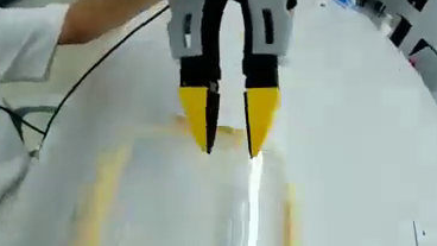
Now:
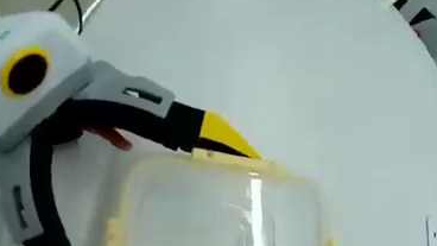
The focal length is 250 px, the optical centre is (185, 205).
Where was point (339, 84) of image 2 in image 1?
[319, 101]
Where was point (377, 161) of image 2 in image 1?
[355, 162]
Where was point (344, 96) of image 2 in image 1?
[324, 110]
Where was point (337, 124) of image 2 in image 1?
[315, 131]
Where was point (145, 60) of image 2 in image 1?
[153, 78]
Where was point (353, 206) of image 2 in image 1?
[330, 196]
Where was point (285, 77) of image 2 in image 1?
hidden
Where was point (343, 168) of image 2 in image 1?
[320, 164]
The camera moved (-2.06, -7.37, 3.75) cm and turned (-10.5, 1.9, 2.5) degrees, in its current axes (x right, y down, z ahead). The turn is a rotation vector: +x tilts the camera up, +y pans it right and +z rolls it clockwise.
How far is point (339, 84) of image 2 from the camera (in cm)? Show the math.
Match in image 1: (319, 101)
Lens distortion: too large to triangulate
Depth by eye: about 30.0 cm
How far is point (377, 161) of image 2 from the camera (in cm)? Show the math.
Match in image 1: (355, 162)
Lens distortion: too large to triangulate
Depth by eye: about 27.3 cm
